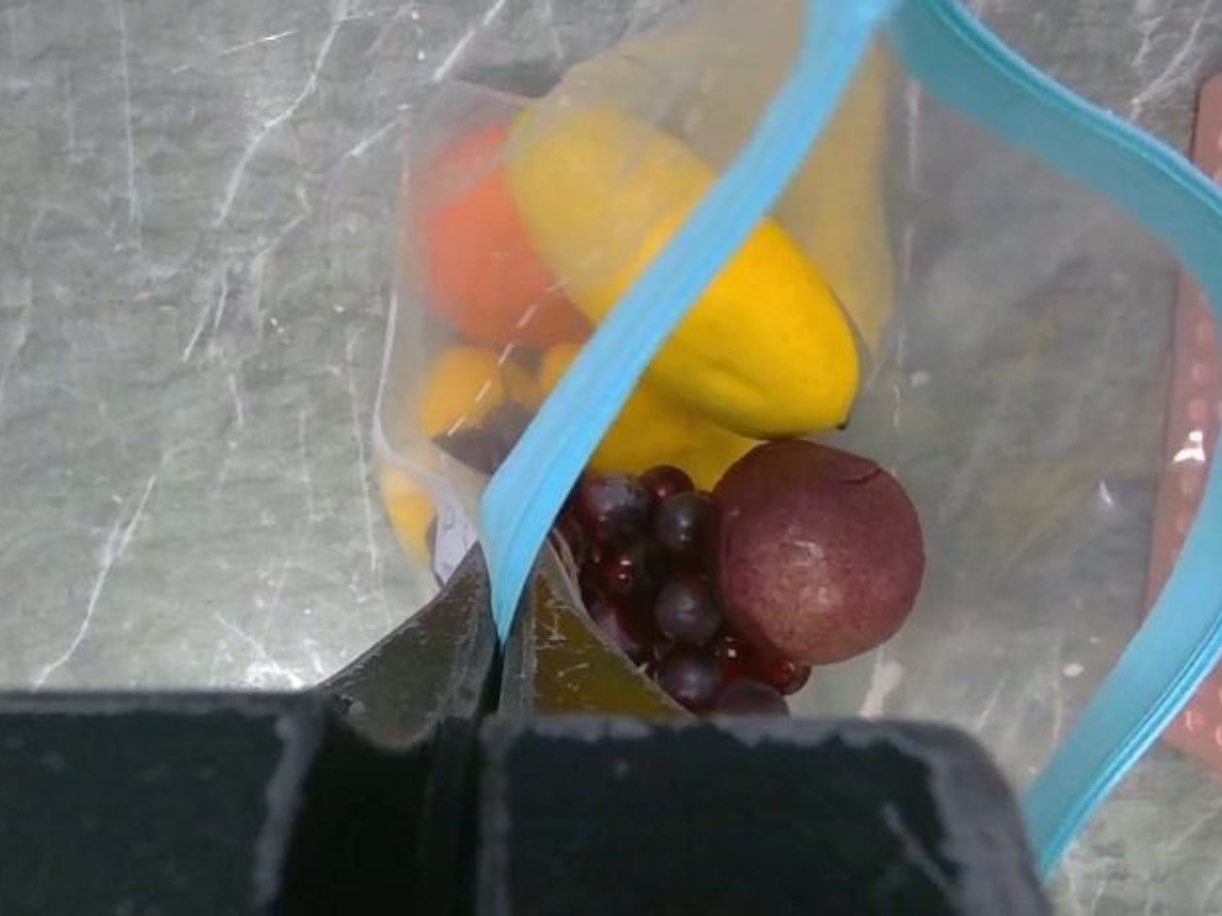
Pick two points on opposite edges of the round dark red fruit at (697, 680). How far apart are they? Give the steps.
True span ≈ 1.6 cm
Edges: (664, 658), (717, 693)
Span in the image = √((717 − 664)² + (693 − 658)²) = 64 px
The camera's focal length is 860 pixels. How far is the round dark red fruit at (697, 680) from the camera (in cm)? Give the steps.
Depth = focal length × true span / span in the image = 860 × 1.6 / 64 = 21.5 cm
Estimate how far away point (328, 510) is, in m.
0.348
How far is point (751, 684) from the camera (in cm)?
22.5
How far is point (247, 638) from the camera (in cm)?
35.1
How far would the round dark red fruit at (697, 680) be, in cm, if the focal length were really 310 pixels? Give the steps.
Depth = focal length × true span / span in the image = 310 × 1.6 / 64 = 7.8 cm
